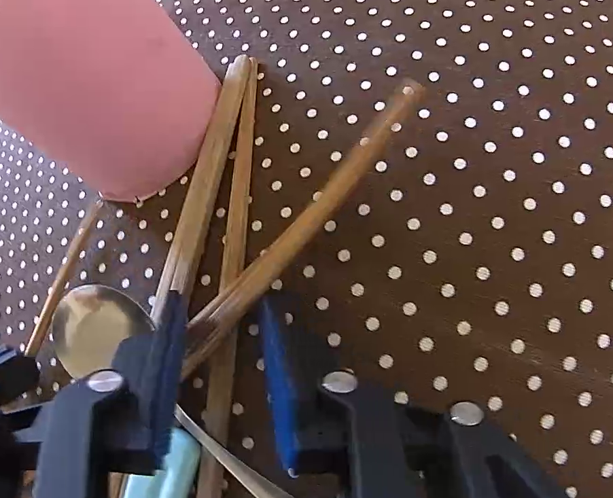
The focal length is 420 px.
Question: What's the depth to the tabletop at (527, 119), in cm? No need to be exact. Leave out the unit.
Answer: 13

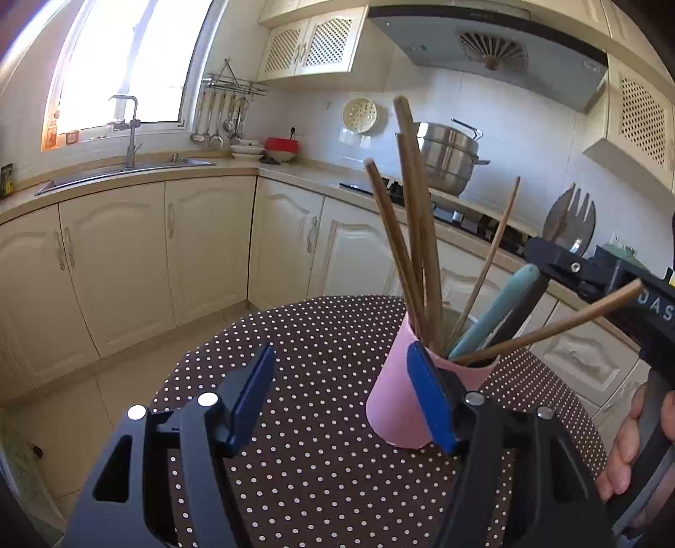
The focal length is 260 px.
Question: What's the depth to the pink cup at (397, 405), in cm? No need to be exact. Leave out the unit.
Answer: 18

